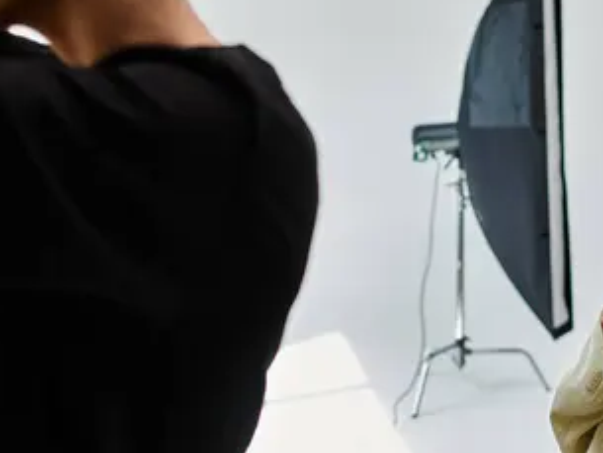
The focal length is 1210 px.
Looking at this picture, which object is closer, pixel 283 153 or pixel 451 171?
pixel 283 153

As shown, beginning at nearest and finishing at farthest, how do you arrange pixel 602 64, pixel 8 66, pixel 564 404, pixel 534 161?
pixel 8 66 < pixel 564 404 < pixel 534 161 < pixel 602 64

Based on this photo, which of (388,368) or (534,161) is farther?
(388,368)

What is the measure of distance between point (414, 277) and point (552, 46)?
106 inches

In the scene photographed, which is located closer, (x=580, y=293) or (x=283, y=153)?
(x=283, y=153)

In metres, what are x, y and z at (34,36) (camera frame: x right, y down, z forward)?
(-0.17, -0.12, 0.78)

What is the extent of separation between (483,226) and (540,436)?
0.78m

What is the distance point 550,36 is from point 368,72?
2.59 m

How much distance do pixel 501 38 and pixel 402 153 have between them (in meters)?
2.08

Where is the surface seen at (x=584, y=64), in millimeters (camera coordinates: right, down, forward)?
(1267, -729, 5352)

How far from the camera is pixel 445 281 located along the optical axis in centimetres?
544

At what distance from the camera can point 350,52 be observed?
5.38m

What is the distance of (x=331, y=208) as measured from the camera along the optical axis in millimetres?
5459

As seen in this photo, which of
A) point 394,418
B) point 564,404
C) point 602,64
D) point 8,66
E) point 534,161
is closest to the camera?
point 8,66

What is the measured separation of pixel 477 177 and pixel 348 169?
1.57 meters

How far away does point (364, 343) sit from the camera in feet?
17.4

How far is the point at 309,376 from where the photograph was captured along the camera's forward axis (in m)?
4.93

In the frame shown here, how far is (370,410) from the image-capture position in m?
4.49

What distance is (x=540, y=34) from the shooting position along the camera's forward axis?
2822mm

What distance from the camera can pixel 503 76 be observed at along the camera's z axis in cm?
333

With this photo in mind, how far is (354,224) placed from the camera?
5.46 m

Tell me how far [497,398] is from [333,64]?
5.66ft

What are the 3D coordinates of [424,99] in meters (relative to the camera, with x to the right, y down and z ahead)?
(0.55, -0.57, 5.40)
